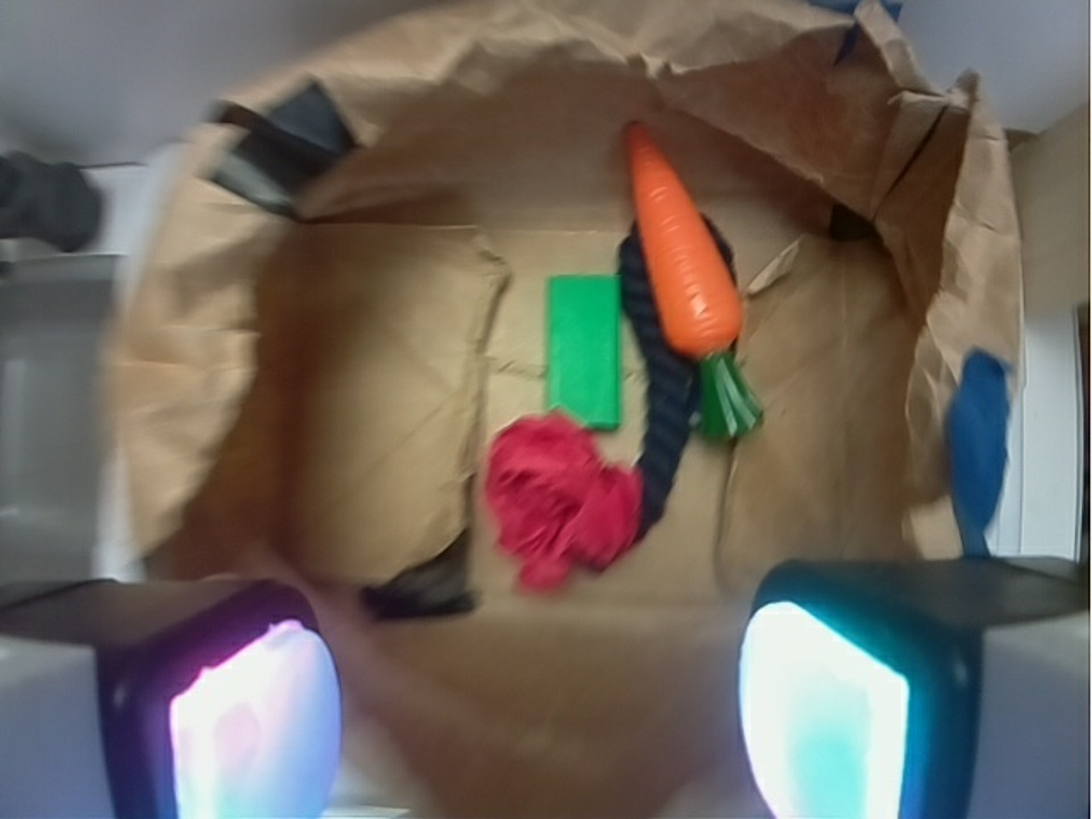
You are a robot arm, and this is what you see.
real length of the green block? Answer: 6.1 cm.
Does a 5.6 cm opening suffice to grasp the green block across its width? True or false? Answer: True.
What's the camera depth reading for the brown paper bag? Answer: 24.5 cm.
